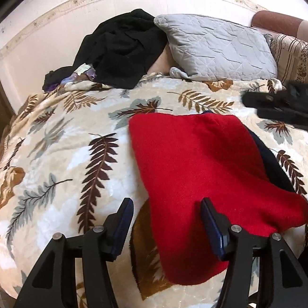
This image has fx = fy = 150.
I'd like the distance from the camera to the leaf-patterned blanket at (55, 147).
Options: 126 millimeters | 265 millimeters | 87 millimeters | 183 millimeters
265 millimeters
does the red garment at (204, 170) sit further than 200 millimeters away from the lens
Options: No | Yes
No
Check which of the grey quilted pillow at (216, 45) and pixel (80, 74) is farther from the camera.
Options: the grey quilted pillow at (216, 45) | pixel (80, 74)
pixel (80, 74)
